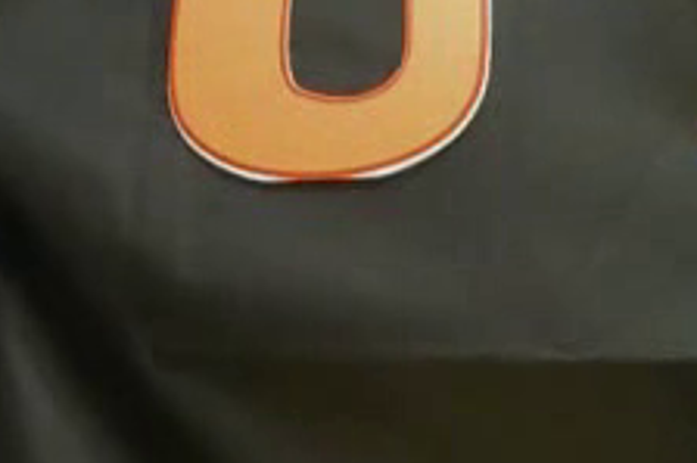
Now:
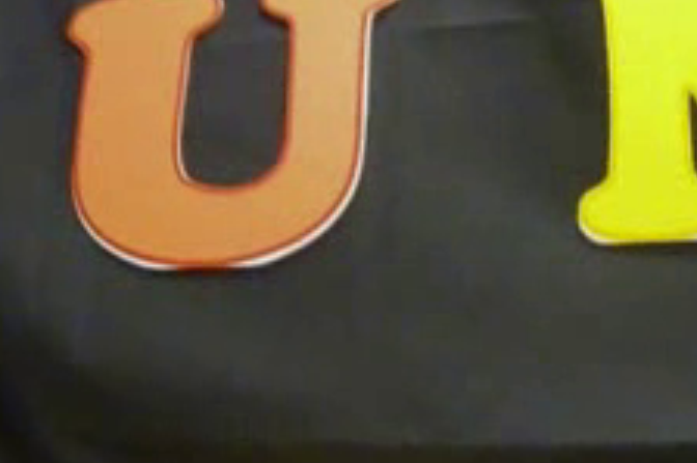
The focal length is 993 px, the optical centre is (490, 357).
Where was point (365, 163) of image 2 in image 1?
[491, 73]
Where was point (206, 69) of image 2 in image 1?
out of view
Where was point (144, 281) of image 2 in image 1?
[252, 194]
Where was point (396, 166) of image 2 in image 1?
[522, 77]
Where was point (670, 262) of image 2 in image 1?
out of view
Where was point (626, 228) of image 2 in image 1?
out of view
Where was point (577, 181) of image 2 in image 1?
out of view
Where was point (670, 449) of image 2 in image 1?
out of view
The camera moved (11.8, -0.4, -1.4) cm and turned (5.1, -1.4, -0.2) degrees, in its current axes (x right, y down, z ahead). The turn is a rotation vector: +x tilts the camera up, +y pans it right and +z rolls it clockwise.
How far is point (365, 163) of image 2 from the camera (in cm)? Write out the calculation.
Match in image 1: (491, 73)
Lens distortion: too large to triangulate
Estimated depth ~ 77.0 cm
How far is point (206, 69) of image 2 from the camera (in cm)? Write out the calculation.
Match in image 1: out of view, so can't triangulate
Estimated depth ~ 80.4 cm
